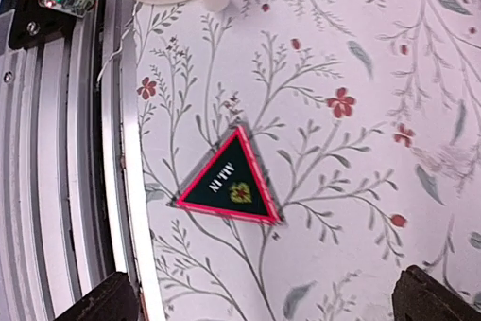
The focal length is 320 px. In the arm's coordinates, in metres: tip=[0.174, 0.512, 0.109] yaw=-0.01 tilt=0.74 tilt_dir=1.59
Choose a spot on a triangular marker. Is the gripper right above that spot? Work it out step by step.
Triangular marker: at (229, 187)
Going straight down, the gripper lands at: (270, 260)
Gap right in the image: about -0.022 m
Gap up in the image: about 0.044 m
Image right, in the arm's axes = (cos(yaw), sin(yaw)) = (cos(-0.01), sin(-0.01)) = (1.000, -0.010)
Image up, in the arm's axes = (-sin(yaw), cos(yaw)) = (0.010, 1.000)
Move = gap right * image right + gap up * image up = -0.022 * (1.000, -0.010) + 0.044 * (0.010, 1.000) = (-0.022, 0.044) m
Target = tip + move = (0.174, 0.512) + (-0.022, 0.044) = (0.152, 0.556) m
Length of the move = sqrt((-0.022)^2 + 0.044^2) = 0.049 m
Lined up (within 0.02 m)? 0.049 >= 0.02, so no
